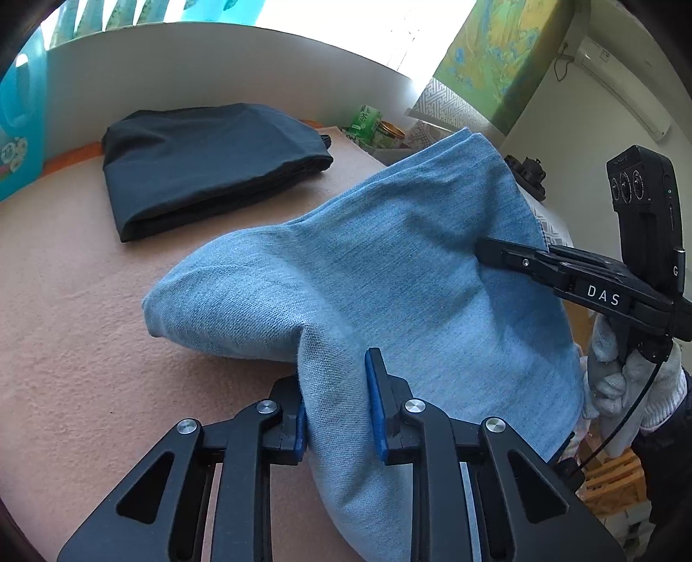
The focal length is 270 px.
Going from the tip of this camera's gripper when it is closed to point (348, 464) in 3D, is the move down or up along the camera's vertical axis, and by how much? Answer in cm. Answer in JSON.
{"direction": "down", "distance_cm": 2.7}

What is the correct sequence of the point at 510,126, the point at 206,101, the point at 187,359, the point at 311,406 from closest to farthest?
the point at 311,406, the point at 187,359, the point at 206,101, the point at 510,126

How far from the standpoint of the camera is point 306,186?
0.290 m

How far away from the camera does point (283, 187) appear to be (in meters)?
0.263

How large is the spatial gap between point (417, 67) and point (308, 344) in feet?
2.661

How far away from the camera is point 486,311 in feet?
0.543

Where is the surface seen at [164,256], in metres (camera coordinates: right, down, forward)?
(-0.129, -0.021, 0.161)

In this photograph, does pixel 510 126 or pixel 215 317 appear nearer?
pixel 215 317

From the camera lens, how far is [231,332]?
0.088 meters

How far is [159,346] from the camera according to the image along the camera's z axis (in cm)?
12.4

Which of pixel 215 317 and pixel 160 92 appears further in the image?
pixel 160 92

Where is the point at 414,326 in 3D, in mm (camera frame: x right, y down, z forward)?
(43, 25, 153)

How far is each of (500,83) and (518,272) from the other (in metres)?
1.288

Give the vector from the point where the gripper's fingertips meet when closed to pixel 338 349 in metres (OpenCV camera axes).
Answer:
(-0.001, -0.012, -0.041)

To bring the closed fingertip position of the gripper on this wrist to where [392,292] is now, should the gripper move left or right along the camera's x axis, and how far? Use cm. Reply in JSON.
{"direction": "right", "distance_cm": 2.9}

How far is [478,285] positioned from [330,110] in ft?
1.785

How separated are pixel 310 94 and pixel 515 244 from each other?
19.99 inches

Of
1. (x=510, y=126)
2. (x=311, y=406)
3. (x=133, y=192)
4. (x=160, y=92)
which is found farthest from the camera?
(x=510, y=126)

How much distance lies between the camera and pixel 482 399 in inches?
5.51

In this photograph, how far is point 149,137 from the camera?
20.0 centimetres

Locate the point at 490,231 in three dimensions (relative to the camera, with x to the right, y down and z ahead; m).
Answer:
(0.103, -0.037, 0.162)

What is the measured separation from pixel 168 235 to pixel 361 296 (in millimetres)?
156

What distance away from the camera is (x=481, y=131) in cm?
108.3

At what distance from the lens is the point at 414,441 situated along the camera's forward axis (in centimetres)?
6.6

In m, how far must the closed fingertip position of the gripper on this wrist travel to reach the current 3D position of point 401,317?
0.044

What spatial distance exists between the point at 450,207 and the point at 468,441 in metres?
0.141
